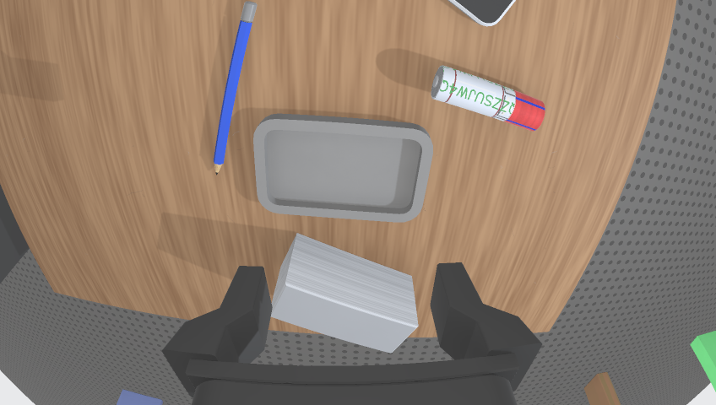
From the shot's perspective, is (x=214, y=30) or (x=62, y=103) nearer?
(x=214, y=30)

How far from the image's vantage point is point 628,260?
1362 mm

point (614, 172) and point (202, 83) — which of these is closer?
point (202, 83)

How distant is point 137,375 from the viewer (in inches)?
79.95

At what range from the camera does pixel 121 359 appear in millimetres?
1933

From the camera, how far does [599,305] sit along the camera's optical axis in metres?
1.528

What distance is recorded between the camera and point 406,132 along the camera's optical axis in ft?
0.721

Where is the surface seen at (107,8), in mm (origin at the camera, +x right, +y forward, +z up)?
(-167, 180, 130)

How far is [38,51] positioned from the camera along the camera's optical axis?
0.620ft

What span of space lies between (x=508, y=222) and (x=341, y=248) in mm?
133

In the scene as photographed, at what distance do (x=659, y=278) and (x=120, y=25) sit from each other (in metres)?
2.220

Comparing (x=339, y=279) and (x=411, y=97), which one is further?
(x=339, y=279)

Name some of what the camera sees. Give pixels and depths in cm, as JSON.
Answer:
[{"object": "tray", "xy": [342, 167], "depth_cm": 24.2}, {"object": "battery", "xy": [487, 98], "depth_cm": 19.5}, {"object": "block", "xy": [344, 296], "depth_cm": 24.6}, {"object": "pencil", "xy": [233, 82], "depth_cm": 20.6}]

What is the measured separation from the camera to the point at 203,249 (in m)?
0.290

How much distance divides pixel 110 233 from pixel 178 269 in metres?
0.076

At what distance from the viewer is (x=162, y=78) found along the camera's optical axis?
209 mm

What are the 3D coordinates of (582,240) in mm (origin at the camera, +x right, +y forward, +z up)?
(197, 279, -33)

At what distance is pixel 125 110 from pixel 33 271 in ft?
7.247
